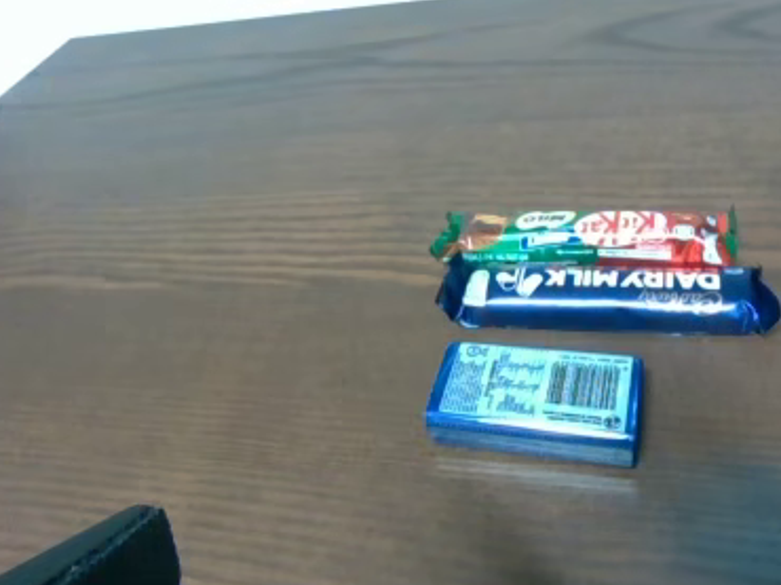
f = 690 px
After mirroring the image top-to-bottom, on which side of the gripper, right or left, would the KitKat bar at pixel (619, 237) sit?
A. left
B. right

B.

Do you disagree or agree: the gripper isn't to the left of the KitKat bar in the wrist camera image.
A. disagree
B. agree

A.

Assuming grippers parked at each side edge of the image and the closer one picks things up, will the left gripper pick up the small blue packet at pixel (526, 400)?
A. no
B. yes

A.

If detections are sorted by top-left-origin y in descending order, which comes first, the blue wrapper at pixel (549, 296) or the small blue packet at pixel (526, 400)?
A. the small blue packet
B. the blue wrapper

A.

